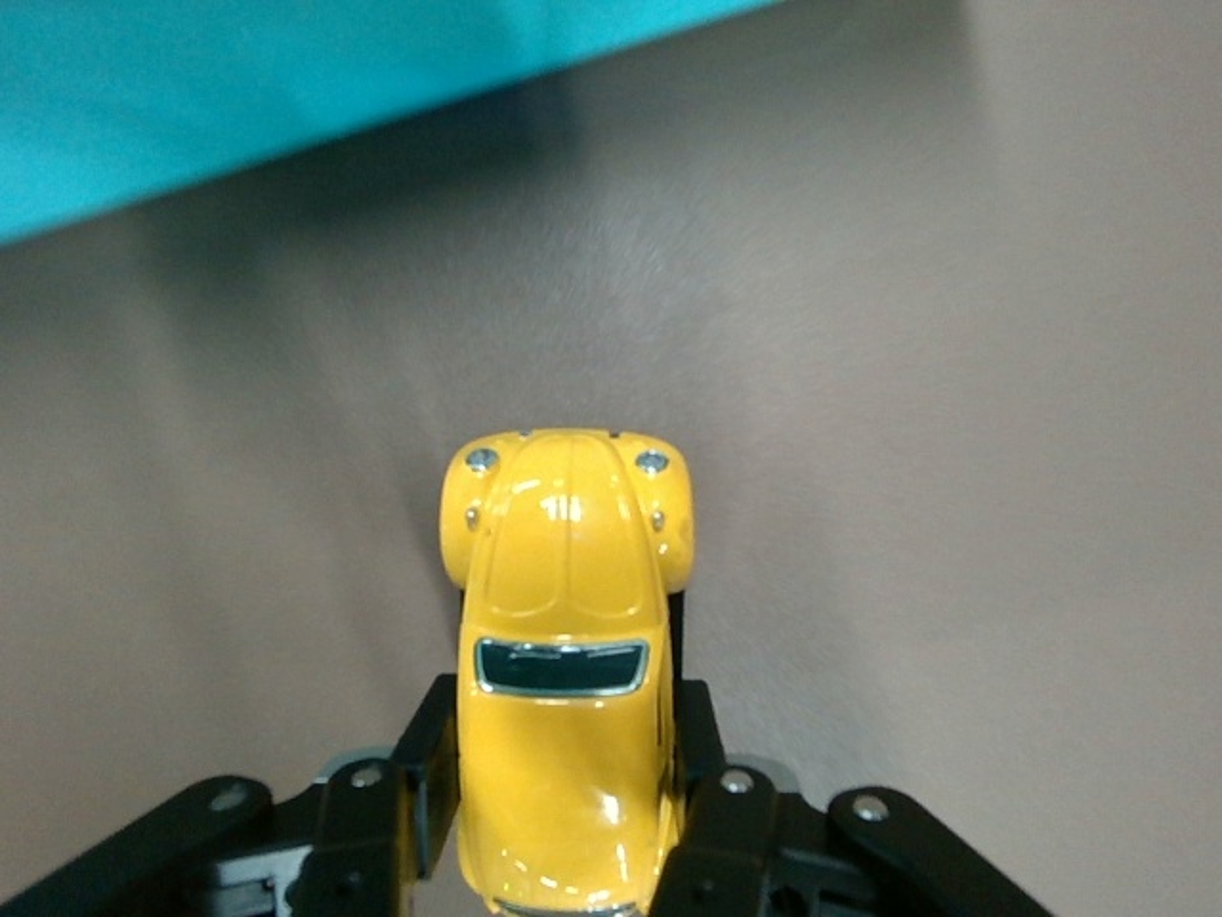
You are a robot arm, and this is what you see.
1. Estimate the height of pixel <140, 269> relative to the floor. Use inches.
0.0 in
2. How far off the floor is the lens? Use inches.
7.5 in
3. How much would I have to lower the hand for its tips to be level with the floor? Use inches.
1.4 in
